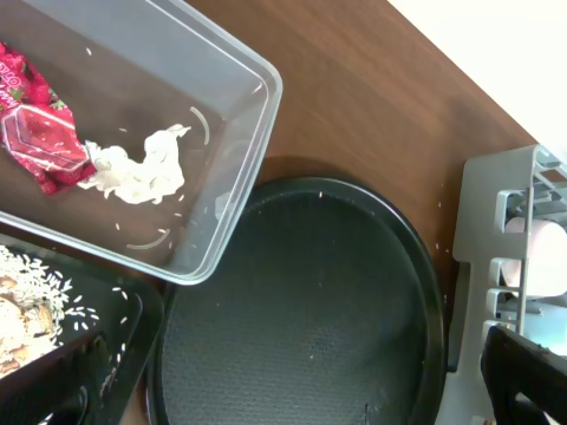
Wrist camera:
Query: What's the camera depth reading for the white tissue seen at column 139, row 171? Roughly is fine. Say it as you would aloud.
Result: thirty-two centimetres
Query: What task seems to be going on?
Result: The robot seems to be clearing up after a meal, sorting waste and dishes.
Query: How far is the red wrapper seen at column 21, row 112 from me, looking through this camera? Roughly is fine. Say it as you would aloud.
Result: twenty-nine centimetres
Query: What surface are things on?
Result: A brown wooden table
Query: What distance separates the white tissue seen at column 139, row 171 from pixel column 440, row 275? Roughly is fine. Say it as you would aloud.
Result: forty centimetres
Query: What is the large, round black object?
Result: It is a black tray or plate with a raised rim.
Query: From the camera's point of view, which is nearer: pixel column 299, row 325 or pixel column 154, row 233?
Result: pixel column 154, row 233
